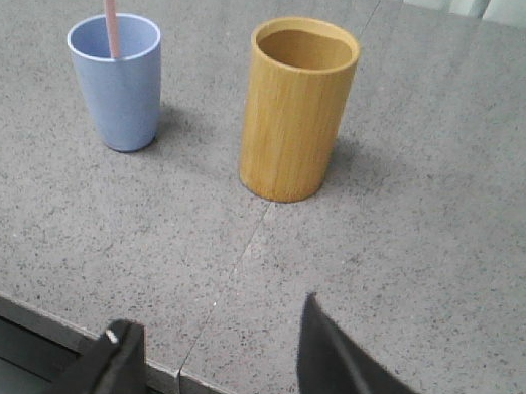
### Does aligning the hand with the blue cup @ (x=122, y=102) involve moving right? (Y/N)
N

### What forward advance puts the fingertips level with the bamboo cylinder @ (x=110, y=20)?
about 31.1 cm

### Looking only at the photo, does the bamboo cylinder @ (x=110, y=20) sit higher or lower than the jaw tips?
higher

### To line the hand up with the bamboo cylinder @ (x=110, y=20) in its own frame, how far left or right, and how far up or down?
left: 8.1 cm and up: 7.7 cm

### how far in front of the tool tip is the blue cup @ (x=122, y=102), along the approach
about 33.7 cm

